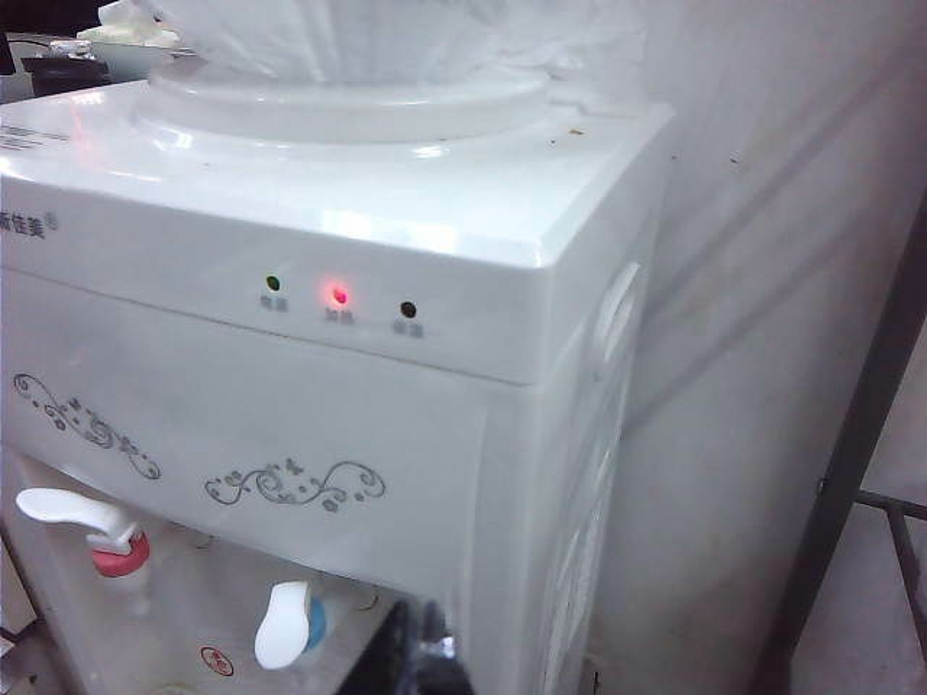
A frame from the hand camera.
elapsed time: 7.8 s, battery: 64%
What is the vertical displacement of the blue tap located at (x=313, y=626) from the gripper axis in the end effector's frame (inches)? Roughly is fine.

Down 7 inches.

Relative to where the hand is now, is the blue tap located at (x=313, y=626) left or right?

Left.

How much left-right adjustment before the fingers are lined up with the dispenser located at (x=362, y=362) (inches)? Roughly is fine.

Left 1 inch.

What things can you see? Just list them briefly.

Water dispenser, two taps, indicator lights, wall, dark metal frame.

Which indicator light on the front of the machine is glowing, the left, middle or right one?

The middle one is glowing.

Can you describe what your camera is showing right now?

I see a white water dispenser with two taps and floral decorations on its front, standing beside a pale wall.

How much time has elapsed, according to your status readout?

The elapsed time is 7.8 s.

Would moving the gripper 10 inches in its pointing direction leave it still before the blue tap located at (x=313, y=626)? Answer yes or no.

No.

